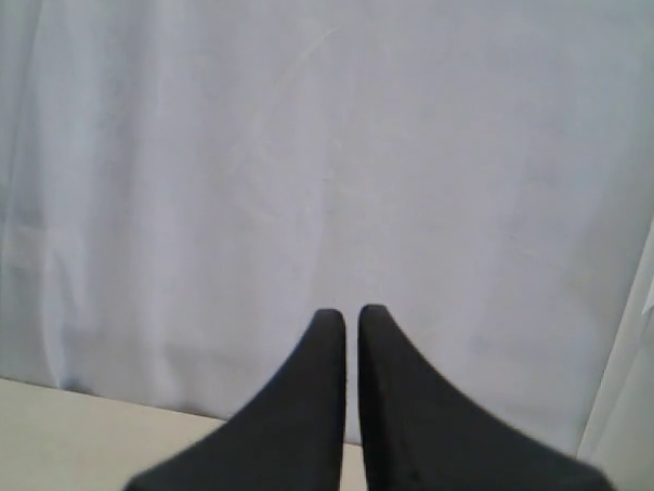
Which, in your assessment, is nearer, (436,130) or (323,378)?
(323,378)

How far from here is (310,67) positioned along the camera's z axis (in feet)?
2.620

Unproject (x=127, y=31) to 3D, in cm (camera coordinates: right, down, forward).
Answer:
(-31.1, -33.3, 82.7)

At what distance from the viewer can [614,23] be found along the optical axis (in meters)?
0.724

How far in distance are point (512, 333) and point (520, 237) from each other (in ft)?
0.498

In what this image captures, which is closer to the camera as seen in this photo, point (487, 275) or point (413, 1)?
point (413, 1)

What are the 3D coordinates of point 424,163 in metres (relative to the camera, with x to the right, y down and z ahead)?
(0.149, -0.125, 0.805)

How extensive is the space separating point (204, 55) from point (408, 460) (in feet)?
2.770

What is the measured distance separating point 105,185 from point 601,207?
777 mm

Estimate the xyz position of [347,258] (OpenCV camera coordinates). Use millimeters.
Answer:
(32, 21, 856)

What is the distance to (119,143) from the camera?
870mm

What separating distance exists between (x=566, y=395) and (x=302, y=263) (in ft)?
1.512

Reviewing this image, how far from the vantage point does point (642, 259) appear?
78.4cm

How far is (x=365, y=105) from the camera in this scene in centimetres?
79.9

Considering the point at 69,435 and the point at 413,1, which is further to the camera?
the point at 69,435

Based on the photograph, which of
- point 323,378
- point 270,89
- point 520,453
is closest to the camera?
point 520,453

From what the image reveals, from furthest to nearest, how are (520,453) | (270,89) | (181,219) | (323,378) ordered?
(181,219), (270,89), (323,378), (520,453)

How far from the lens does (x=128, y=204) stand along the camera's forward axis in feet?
2.922

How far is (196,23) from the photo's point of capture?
2.653 feet

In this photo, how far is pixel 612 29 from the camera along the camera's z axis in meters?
0.726

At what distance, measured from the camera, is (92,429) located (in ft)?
2.875

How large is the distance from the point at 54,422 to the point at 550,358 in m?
0.794

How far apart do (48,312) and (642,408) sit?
0.987 metres
